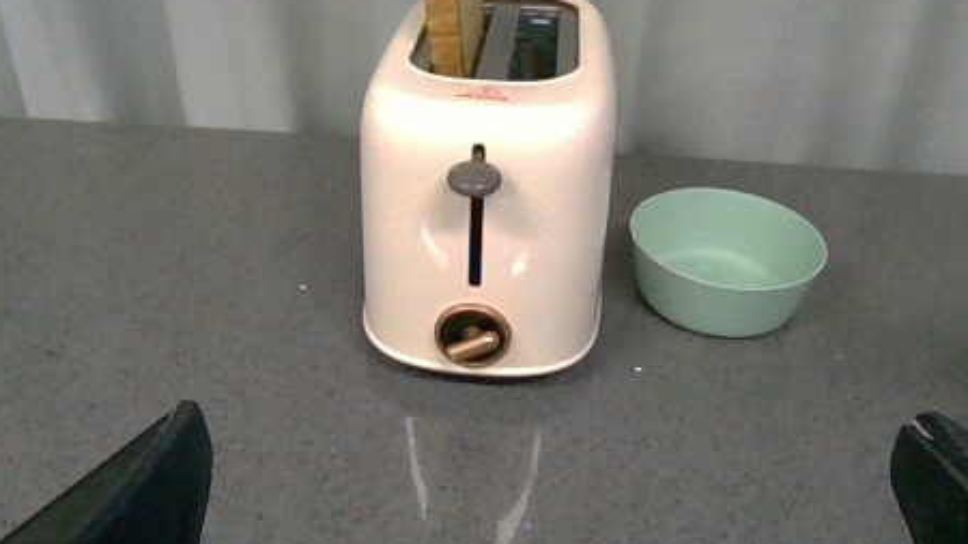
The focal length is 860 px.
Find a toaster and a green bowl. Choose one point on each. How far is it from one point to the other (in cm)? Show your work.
Toaster: pixel (485, 168), depth: about 38.1 cm
Green bowl: pixel (730, 261), depth: about 58.6 cm
Gap across the image: about 17.6 cm
Depth gap = 58.6 - 38.1 = 20.5 cm
Total distance = sqrt(gap across the image^2 + depth gap^2) = sqrt(17.6^2 + 20.5^2) = 27.0 cm
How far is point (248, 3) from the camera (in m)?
0.696
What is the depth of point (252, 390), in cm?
47.1
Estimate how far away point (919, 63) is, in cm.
67.7
